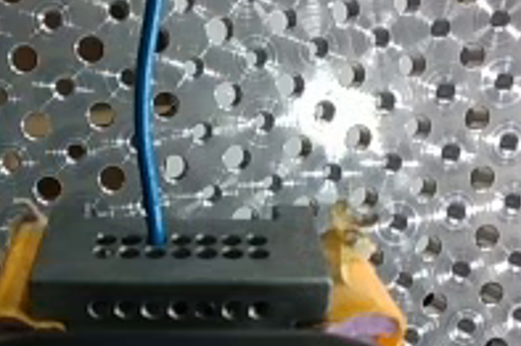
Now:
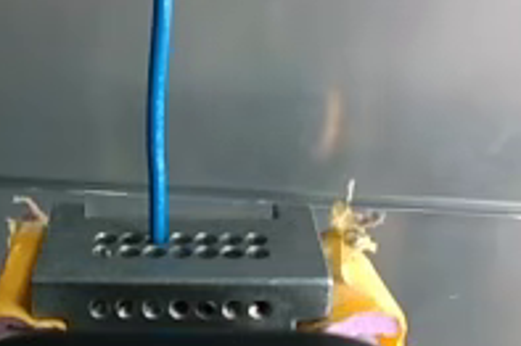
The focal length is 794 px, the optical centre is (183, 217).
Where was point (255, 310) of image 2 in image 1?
moved
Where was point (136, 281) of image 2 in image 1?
moved
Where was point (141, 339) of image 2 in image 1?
on the gripper
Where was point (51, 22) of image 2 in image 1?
out of view
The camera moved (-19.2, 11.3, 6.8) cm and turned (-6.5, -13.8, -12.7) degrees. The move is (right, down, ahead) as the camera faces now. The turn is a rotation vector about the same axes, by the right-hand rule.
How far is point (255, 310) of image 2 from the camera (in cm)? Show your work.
In image 1: it moved, so can't triangulate
Depth by eye ≈ 11.3 cm
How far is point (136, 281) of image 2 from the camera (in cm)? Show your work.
In image 1: it moved, so can't triangulate
Depth by eye ≈ 11.0 cm
